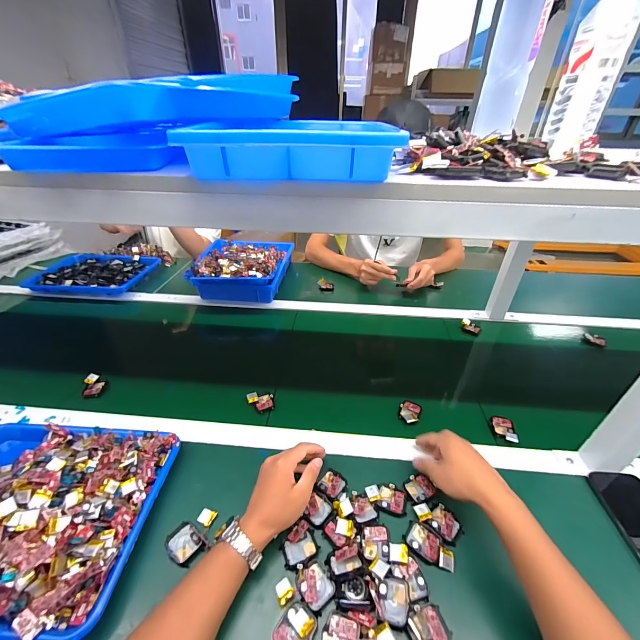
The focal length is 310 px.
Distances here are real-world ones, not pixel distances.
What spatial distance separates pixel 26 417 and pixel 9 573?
27.9 cm

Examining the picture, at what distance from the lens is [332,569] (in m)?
0.374

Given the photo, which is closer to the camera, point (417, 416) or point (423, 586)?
point (423, 586)

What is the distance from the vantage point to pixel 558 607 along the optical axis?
295mm

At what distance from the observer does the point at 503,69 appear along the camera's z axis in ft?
1.496

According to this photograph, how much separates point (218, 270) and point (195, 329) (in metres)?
0.517

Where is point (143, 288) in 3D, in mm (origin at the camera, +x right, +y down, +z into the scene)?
(-559, -100, 973)

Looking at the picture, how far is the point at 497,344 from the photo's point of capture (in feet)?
2.803

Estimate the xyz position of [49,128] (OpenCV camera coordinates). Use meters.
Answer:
(-0.308, -0.217, 0.348)

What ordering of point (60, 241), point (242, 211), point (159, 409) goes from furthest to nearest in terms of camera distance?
1. point (60, 241)
2. point (159, 409)
3. point (242, 211)

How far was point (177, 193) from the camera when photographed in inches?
13.22

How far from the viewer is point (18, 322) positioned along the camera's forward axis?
127.6 cm

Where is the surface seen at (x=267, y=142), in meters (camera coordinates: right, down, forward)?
(-0.048, -0.160, 0.277)

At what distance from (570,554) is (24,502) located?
772 millimetres

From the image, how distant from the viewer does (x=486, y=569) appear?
0.384m

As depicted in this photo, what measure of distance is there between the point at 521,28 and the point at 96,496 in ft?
2.840

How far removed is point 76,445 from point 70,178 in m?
0.396

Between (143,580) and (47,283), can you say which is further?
(47,283)

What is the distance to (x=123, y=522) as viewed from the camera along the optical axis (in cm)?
39.8

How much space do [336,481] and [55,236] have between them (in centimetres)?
126.0

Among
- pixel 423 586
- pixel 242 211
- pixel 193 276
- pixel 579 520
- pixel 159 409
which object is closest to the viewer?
pixel 242 211

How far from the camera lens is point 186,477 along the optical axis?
0.474m

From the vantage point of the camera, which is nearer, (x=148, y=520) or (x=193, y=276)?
(x=148, y=520)
